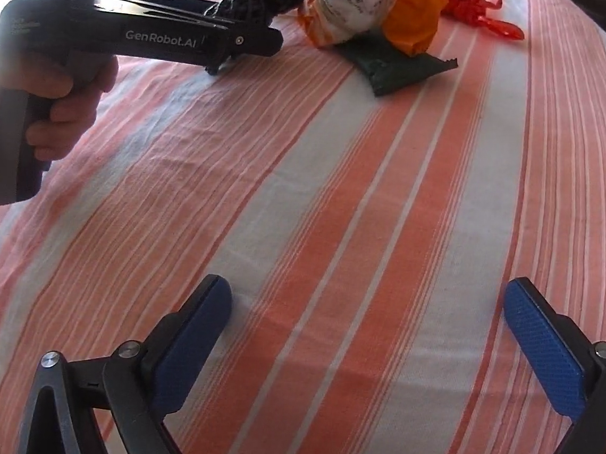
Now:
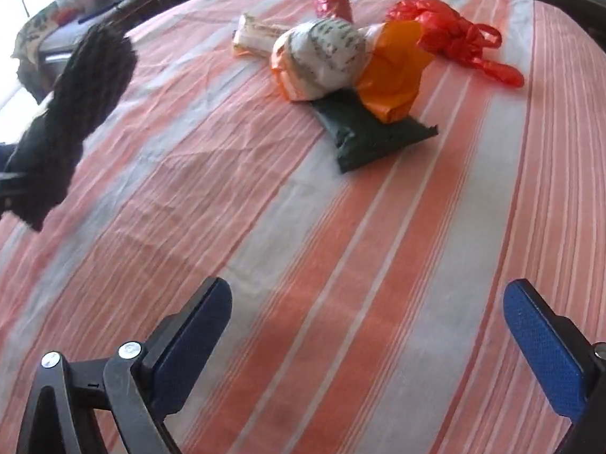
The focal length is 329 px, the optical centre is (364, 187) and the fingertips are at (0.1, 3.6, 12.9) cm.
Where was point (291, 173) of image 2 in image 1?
[328, 99]
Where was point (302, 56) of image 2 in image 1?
[333, 2]
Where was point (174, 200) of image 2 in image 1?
[213, 126]
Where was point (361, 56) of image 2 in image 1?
[387, 0]
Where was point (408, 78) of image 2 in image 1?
[428, 19]
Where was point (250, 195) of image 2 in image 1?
[291, 116]
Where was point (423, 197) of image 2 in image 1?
[449, 116]
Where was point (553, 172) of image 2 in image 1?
[556, 102]
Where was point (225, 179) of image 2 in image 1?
[263, 107]
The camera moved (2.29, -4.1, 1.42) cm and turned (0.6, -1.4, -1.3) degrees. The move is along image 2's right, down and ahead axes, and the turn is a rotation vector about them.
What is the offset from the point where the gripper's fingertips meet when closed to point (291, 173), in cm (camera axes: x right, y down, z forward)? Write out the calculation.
Same point in image 1: (328, 99)
Lens distortion: small
Corrected for the turn = (328, 99) rotated by (-0.6, 1.4, 1.3) degrees = (338, 102)
Parallax in y = 102 - 173 = -71 px
Pixels from centre = 102 - 187 = -85 px
Depth = (focal length * move down - pixels from centre * move ahead) / parallax = (329 * (-4.1) - (-85) * 1.42) / (-71) = (-1348.9 - (-120.7)) / (-71) = -1228.2 / (-71) = 17.3 cm
Right of the camera = (x - centre x) * depth / focal length = (291 - 364) * 17.3 / 329 = -3.8 cm
Down from the camera = (y - centre y) * depth / focal length = (173 - 187) * 17.3 / 329 = -0.7 cm
From the fingertips = (right, down, depth) - fingertips = (-3.8, -0.7, 17.3) - (0.1, 3.6, 12.9) = (-3.9, -4.3, 4.4) cm
Between the fingers? no
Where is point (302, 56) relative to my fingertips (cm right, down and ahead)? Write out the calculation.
Same point in image 1: (333, 2)
Lens distortion: too large to triangulate
Depth: about 15.1 cm
Right of the camera: about -3.1 cm
Down from the camera: about -6.5 cm
From the fingertips = (right, down, depth) - fingertips = (-3.1, -6.5, 15.1) - (0.1, 3.6, 12.9) = (-3.2, -10.1, 2.2) cm
Between the fingers? no
